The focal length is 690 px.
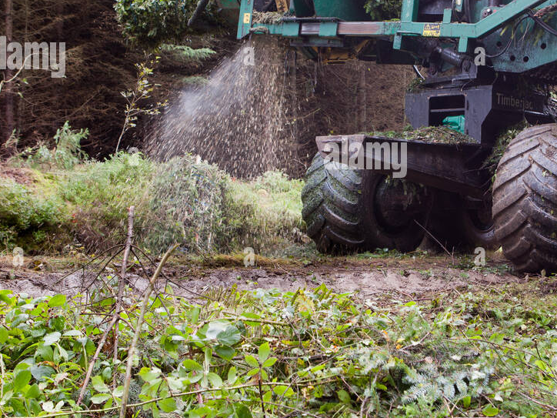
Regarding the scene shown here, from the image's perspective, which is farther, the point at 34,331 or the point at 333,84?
the point at 333,84

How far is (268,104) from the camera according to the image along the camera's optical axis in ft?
49.4

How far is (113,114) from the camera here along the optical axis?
14.7 metres

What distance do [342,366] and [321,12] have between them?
4638mm

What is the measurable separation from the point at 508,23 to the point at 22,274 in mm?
4364

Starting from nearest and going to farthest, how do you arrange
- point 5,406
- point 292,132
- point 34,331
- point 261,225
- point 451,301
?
point 5,406 < point 34,331 < point 451,301 < point 261,225 < point 292,132

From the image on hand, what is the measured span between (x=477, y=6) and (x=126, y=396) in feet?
17.1

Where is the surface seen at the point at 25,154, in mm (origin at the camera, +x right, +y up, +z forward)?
(-3720, 820, 10873)

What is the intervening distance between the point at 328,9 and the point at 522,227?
9.30ft

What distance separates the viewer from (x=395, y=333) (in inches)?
112

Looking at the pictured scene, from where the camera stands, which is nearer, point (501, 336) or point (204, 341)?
point (204, 341)

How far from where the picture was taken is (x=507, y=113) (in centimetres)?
637

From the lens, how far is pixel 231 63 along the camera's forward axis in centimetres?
1473

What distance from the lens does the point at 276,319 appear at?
289 cm

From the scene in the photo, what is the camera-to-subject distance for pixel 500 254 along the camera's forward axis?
7.62 m

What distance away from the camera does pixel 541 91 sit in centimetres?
679

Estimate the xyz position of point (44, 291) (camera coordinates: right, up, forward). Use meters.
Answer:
(-1.51, -0.53, 4.78)

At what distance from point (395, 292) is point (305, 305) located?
1644 millimetres

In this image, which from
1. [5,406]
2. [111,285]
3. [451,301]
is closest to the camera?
[5,406]

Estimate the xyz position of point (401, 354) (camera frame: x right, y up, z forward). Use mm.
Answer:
(467, -552, 2612)

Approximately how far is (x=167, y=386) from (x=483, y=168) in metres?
4.74

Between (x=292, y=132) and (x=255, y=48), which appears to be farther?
(x=292, y=132)

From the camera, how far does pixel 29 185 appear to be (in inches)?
314
